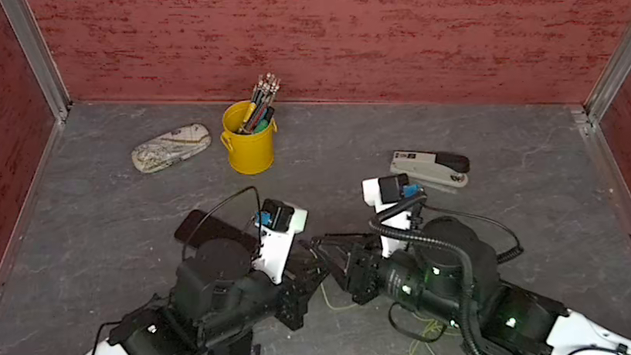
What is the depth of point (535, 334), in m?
0.544
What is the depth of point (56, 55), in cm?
116.8
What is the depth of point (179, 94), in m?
1.239
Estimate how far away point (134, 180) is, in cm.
110.5
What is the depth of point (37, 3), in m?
1.063
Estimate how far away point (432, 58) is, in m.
1.177
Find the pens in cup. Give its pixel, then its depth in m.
(259, 121), 1.049 m
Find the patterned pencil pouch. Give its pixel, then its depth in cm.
(176, 144), 112.2 cm
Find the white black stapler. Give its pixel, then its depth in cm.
(434, 168), 108.9 cm
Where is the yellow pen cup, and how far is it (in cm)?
(252, 154), 108.4 cm
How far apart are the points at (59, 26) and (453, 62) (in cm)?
81.2
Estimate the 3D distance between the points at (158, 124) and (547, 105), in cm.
86.2
